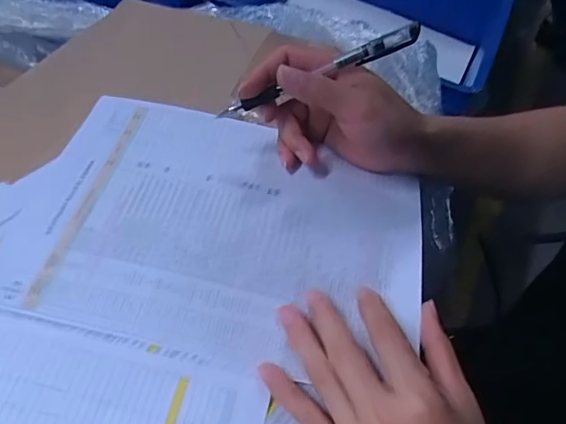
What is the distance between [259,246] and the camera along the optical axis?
33.8 centimetres

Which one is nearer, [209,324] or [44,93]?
[209,324]

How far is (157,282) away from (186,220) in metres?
0.053

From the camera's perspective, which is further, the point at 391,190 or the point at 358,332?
the point at 391,190

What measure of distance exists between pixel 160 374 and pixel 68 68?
0.526m

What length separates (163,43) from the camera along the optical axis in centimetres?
61.4

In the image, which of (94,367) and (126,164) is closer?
(94,367)

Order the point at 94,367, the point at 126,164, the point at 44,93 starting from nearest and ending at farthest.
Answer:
1. the point at 94,367
2. the point at 126,164
3. the point at 44,93

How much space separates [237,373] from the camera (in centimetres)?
29.1

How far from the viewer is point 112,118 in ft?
1.314

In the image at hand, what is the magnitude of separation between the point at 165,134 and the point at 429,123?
0.220 m

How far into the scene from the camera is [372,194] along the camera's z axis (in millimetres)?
376

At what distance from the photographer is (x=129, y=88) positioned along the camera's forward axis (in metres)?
0.701

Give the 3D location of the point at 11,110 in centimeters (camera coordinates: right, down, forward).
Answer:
(-41.4, -15.5, 70.3)

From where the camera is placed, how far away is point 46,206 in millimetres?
343

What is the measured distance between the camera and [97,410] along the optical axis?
0.887ft

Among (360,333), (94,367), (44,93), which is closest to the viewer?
(94,367)

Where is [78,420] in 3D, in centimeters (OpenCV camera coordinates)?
(-11.8, 12.1, 26.7)

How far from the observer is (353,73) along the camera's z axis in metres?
0.342

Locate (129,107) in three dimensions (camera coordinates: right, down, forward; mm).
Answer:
(-138, -94, 414)

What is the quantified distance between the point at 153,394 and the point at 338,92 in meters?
0.238

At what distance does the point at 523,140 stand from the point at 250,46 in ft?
1.339

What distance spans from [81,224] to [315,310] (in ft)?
0.595
